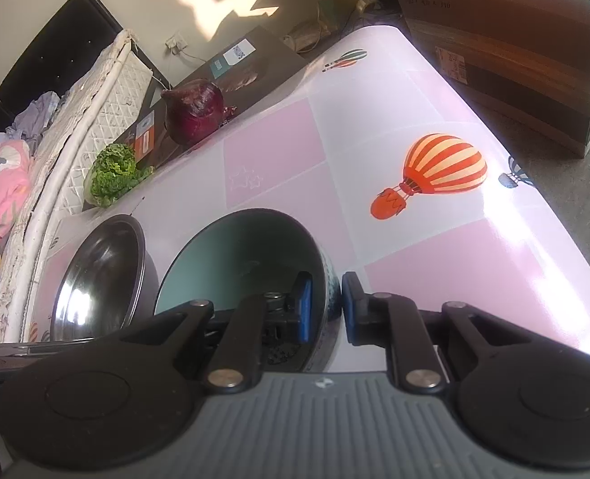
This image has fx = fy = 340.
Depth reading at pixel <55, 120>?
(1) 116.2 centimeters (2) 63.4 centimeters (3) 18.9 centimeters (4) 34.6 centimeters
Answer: (1) 116.2 centimeters
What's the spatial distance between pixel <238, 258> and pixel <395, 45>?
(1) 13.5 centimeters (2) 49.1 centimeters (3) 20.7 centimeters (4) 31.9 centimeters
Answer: (4) 31.9 centimeters
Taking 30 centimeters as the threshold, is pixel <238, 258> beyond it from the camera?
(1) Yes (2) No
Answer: (2) No
